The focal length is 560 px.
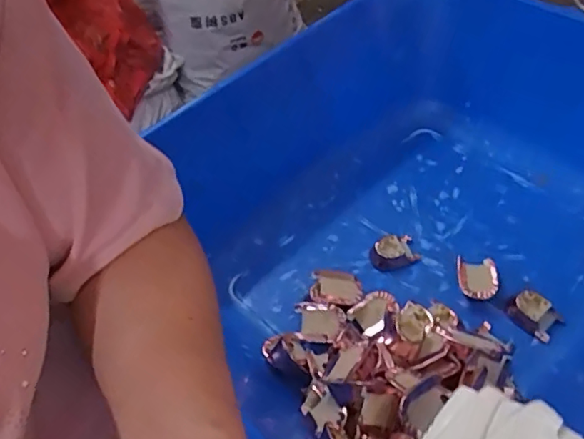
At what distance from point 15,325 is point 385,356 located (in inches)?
14.17

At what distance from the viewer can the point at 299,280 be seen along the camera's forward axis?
657 mm

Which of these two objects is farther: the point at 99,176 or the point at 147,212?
the point at 147,212

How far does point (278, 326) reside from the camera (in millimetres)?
617

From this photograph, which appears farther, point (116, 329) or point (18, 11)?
point (116, 329)

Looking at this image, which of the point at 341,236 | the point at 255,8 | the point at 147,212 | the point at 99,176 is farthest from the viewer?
the point at 255,8

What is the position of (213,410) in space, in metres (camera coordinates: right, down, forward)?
(-0.033, 0.079, 0.230)

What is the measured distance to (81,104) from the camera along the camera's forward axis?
0.812ft

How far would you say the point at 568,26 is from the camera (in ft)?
2.157

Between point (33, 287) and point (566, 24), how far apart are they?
655 mm

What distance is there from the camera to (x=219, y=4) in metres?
1.322

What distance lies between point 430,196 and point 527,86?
0.756 feet

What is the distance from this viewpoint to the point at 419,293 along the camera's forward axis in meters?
0.628

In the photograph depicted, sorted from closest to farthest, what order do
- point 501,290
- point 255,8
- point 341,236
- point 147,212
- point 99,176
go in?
point 99,176
point 147,212
point 501,290
point 341,236
point 255,8

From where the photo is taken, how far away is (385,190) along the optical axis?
731 millimetres

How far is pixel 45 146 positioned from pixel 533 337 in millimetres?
515

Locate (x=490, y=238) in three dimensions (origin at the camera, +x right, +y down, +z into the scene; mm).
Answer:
(238, 23, 668)

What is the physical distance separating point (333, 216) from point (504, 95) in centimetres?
33.4

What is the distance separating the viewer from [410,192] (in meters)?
0.716

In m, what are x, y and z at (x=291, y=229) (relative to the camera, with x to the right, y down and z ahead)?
(0.000, 0.012, 0.702)

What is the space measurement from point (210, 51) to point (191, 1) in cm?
12.9

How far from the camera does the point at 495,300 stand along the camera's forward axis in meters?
0.605

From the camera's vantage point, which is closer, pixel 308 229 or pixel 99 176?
pixel 99 176
